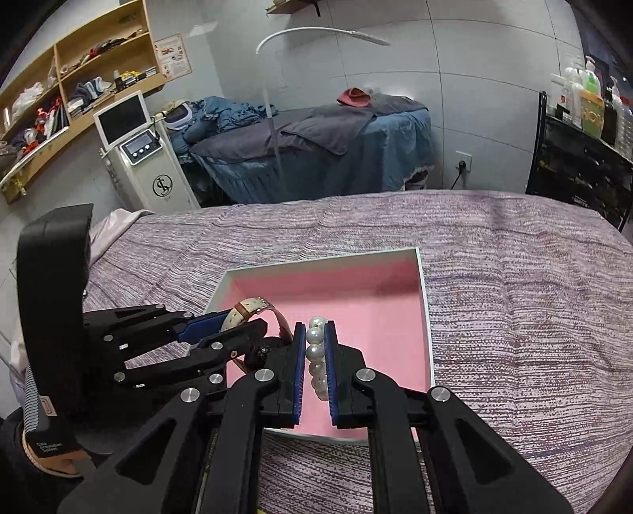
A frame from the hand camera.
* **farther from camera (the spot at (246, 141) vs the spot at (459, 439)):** the spot at (246, 141)
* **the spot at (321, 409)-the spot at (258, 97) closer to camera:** the spot at (321, 409)
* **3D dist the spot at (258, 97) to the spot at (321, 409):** 2.32 m
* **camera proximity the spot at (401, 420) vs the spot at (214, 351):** the spot at (401, 420)
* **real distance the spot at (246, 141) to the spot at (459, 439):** 1.22 m
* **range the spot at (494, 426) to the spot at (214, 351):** 0.19 m
